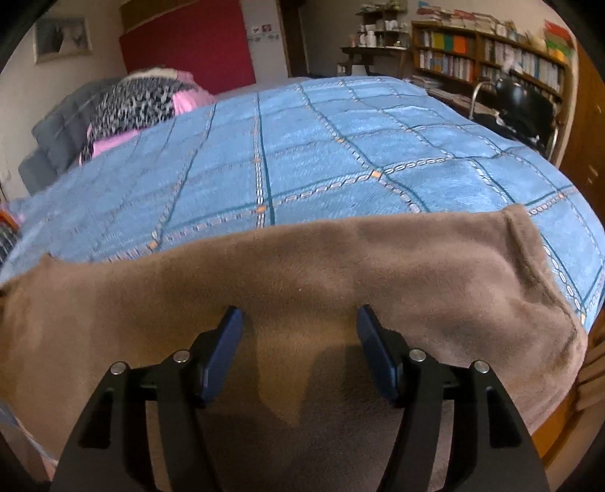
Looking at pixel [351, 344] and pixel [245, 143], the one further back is pixel [245, 143].
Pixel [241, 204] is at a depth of 0.254 m.
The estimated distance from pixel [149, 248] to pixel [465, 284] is 0.295 m.
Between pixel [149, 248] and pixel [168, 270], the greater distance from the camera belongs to pixel [149, 248].
